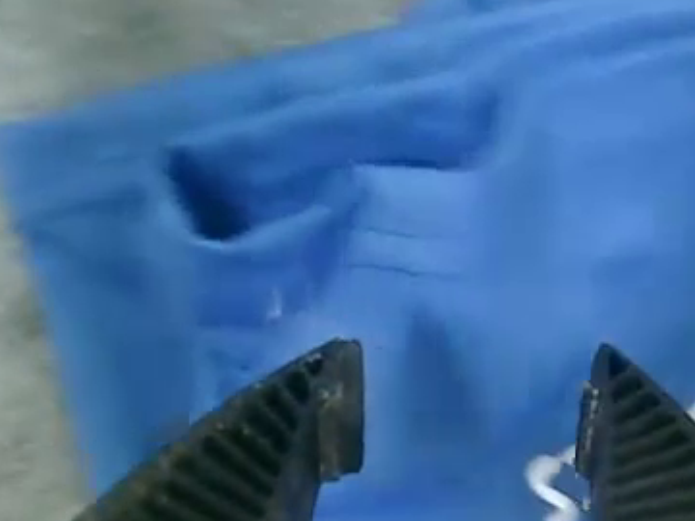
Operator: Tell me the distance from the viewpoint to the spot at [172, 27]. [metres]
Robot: About 0.172 m.
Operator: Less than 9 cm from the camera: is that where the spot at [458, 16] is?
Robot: No.
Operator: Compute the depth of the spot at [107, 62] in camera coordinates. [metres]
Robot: About 0.173 m.
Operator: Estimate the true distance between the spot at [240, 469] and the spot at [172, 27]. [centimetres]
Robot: About 9.9 cm.
